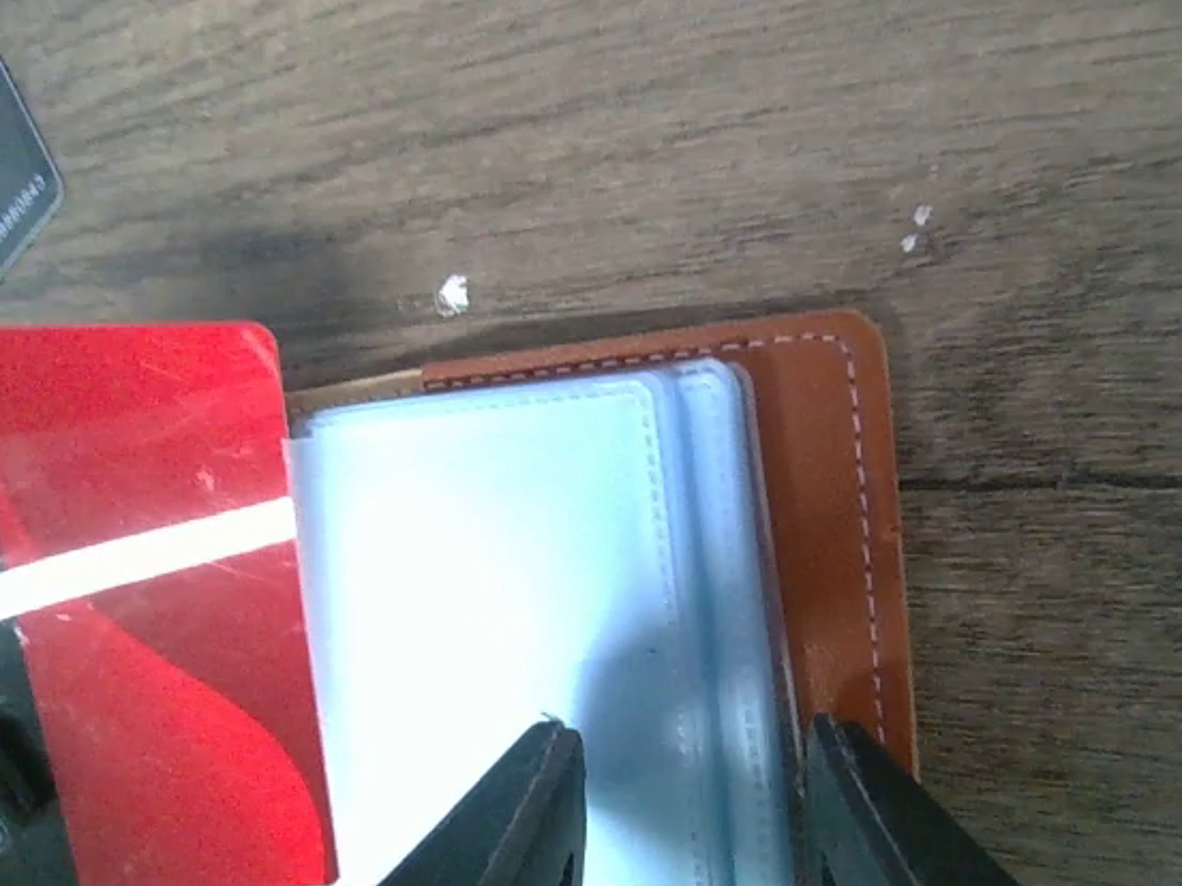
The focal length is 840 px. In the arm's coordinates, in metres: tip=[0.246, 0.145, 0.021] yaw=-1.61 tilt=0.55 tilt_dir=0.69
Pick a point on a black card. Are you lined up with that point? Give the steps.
Black card: at (35, 200)
Spot straight below the gripper: (697, 771)
Gap right in the image: about -0.130 m
Gap up in the image: about 0.081 m
Image right, in the arm's axes = (cos(yaw), sin(yaw)) = (cos(-1.61), sin(-1.61)) = (-0.039, -0.999)
Image up, in the arm's axes = (-sin(yaw), cos(yaw)) = (0.999, -0.039)
Move = gap right * image right + gap up * image up = -0.130 * (-0.039, -0.999) + 0.081 * (0.999, -0.039) = (0.086, 0.127) m
Goal = tip + move = (0.246, 0.145) + (0.086, 0.127) = (0.332, 0.272) m
Length of the move = sqrt(0.086^2 + 0.127^2) = 0.153 m
Lined up (within 0.02 m)? 0.153 >= 0.02, so no
